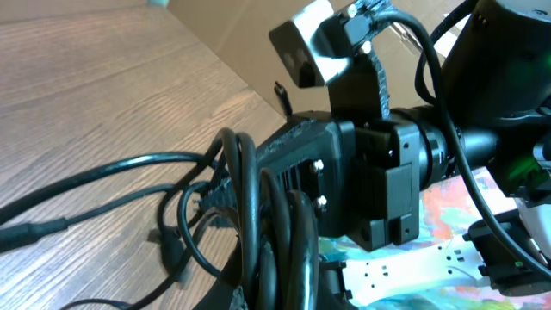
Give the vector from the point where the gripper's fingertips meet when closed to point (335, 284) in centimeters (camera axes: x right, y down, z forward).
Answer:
(9.5, 17.3, 35.0)

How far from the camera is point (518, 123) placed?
0.171 m

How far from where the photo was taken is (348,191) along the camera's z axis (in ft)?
0.518

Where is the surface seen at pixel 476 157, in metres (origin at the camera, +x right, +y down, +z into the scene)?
(0.133, 0.001, 0.184)

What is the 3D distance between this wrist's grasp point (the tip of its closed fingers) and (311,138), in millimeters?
70

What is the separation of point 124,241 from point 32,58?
15.32 inches

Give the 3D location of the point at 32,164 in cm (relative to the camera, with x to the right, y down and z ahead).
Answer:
(-37.4, 1.3, 42.4)

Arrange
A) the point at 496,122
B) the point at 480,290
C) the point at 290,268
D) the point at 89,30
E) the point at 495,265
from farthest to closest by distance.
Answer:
the point at 480,290
the point at 89,30
the point at 495,265
the point at 496,122
the point at 290,268

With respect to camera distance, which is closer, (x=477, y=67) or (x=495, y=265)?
(x=477, y=67)

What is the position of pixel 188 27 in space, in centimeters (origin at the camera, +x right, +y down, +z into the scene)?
(-28.6, -41.9, 91.1)

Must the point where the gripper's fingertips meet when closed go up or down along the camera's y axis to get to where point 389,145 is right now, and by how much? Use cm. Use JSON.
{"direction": "up", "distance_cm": 3.9}

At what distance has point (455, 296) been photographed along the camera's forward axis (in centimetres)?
121.2

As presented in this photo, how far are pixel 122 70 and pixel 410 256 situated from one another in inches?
27.26

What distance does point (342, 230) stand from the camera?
0.162 metres

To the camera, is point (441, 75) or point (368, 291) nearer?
point (441, 75)

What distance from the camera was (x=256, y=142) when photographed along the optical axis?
31.64 inches

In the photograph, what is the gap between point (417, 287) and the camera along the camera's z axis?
1.321 ft

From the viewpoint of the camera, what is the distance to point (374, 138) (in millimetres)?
145

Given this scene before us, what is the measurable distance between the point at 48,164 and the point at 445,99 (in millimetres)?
537

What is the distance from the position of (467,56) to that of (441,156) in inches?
2.31

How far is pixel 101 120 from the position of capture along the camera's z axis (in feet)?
1.757

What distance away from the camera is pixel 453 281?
0.387 meters

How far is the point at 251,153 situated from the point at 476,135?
0.165 meters

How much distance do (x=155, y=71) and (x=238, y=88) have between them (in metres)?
0.273

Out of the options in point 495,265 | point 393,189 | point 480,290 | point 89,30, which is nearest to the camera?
point 393,189

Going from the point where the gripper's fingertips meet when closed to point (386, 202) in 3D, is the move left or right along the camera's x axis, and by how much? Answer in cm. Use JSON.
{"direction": "right", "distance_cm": 5.5}
